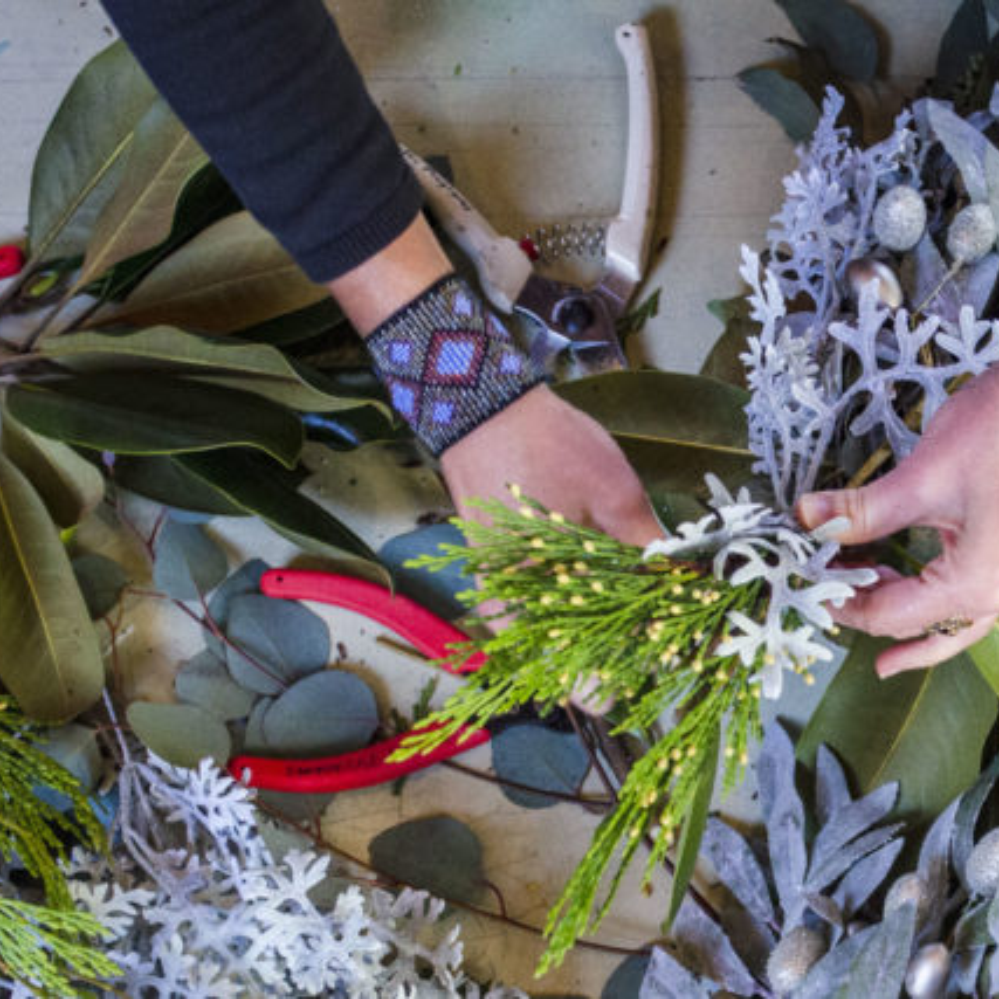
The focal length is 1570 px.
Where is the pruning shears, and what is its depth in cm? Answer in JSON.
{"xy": [614, 239], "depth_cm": 73.3}
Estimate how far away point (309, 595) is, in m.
0.733
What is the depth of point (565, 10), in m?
0.766
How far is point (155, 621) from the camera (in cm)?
74.7
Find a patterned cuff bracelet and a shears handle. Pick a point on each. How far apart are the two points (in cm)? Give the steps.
Patterned cuff bracelet: pixel (448, 363), depth ~ 58.8 cm
Shears handle: pixel (349, 766), depth ~ 72.8 cm
Difference in the image plane ~ 18.8 cm
Depth difference = 72.8 - 58.8 = 14.0 cm
Total distance = sqrt(difference in the image plane**2 + depth difference**2) = sqrt(18.8**2 + 14.0**2) = 23.4 cm
